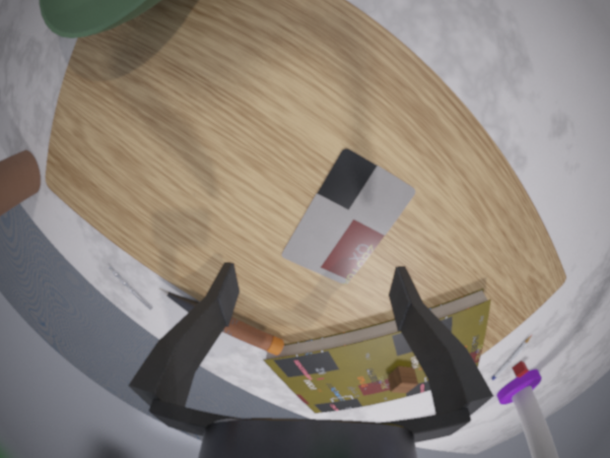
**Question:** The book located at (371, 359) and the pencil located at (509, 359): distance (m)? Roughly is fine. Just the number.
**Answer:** 0.23

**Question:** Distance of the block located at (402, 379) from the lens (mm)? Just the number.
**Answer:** 206

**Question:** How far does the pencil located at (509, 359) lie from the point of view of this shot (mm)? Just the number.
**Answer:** 248

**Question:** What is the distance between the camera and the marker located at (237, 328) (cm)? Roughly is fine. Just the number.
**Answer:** 21

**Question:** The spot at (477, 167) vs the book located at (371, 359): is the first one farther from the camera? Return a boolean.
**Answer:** False

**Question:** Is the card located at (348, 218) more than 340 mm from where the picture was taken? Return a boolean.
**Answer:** False

